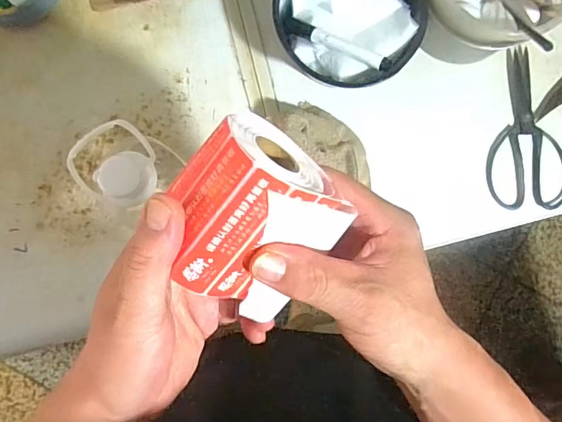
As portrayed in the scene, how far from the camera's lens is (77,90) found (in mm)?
556

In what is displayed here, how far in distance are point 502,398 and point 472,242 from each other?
117.9 cm

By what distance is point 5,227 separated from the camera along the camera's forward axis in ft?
1.784

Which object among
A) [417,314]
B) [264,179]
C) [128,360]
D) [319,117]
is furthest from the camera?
[319,117]

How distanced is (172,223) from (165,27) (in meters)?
0.427

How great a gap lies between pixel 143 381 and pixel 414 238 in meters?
0.164

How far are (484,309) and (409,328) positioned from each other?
125.6 cm

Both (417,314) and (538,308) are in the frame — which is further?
(538,308)

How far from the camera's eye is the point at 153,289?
0.748ft

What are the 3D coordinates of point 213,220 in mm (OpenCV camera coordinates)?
(-31, 4, 220)

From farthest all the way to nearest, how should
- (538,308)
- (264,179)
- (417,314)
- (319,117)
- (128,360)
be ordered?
1. (538,308)
2. (319,117)
3. (417,314)
4. (128,360)
5. (264,179)

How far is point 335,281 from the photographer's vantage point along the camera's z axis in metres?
0.243

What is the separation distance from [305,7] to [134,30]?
0.209 m

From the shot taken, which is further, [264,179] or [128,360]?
[128,360]

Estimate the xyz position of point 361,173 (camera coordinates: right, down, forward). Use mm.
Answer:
(99, -47, 570)

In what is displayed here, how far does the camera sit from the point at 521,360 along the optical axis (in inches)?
54.17

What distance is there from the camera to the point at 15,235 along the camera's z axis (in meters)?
0.546

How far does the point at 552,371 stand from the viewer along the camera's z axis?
52.90 inches

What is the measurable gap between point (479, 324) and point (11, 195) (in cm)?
126.2

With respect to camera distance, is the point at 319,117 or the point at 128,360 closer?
the point at 128,360

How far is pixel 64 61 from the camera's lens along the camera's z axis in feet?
1.821

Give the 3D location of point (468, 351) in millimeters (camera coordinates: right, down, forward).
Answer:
(111, 82, 280)

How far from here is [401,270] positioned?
262mm
